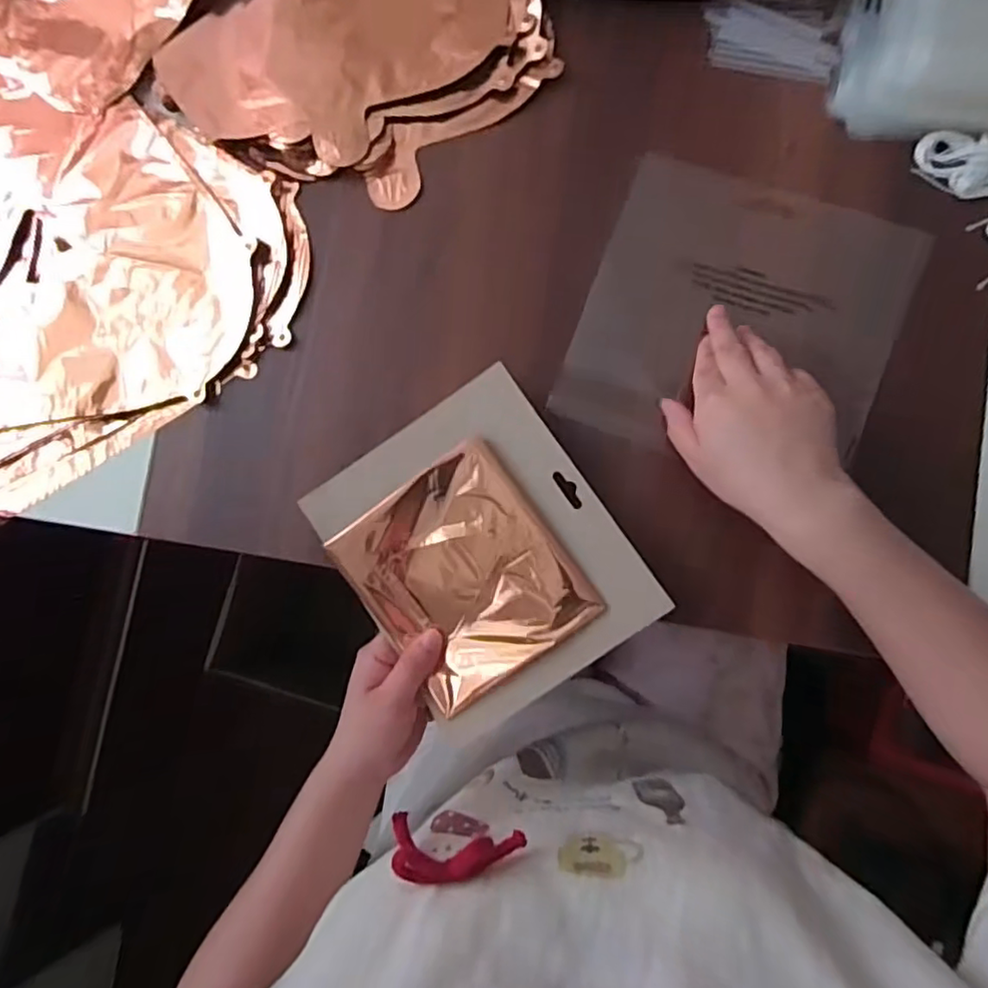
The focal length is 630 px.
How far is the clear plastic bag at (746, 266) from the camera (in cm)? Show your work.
Endpoints: (594, 277), (880, 382)
True span ~ 20.5 cm
Span in the image = sqrt((880 - 594)**2 + (382 - 277)**2) = 305 px
Depth = focal length * true span / span in the image = 630 * 20.5 / 305 = 42.3 cm
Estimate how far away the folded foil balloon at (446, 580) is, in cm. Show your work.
Endpoints: (404, 483), (529, 665)
True span ~ 14.1 cm
Span in the image = sqrt((529 - 404)**2 + (665 - 483)**2) = 221 px
Depth = focal length * true span / span in the image = 630 * 14.1 / 221 = 40.2 cm
